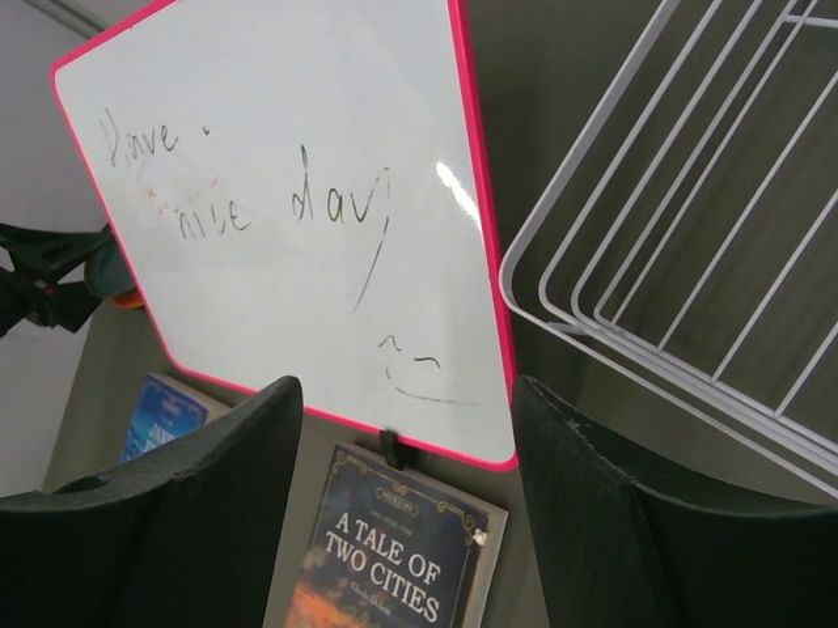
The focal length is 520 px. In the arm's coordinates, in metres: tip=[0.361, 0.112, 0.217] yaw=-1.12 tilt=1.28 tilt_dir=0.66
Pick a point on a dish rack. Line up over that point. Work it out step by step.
Dish rack: pixel (690, 199)
Spot straight below the gripper: (593, 443)
Offset right in the image ~ 0.074 m
Offset up in the image ~ 0.133 m
Image right, in the arm's axes = (cos(yaw), sin(yaw)) = (cos(-1.12), sin(-1.12)) = (0.436, -0.900)
Image up, in the arm's axes = (-sin(yaw), cos(yaw)) = (0.900, 0.436)
Move = offset right * image right + offset up * image up = 0.074 * (0.436, -0.900) + 0.133 * (0.900, 0.436) = (0.152, -0.009) m
Goal = tip + move = (0.361, 0.112) + (0.152, -0.009) = (0.513, 0.103) m
Length of the move = sqrt(0.152**2 + (-0.009)**2) = 0.152 m
Lined up before moving (within 0.02 m)? 0.152 >= 0.02, so no
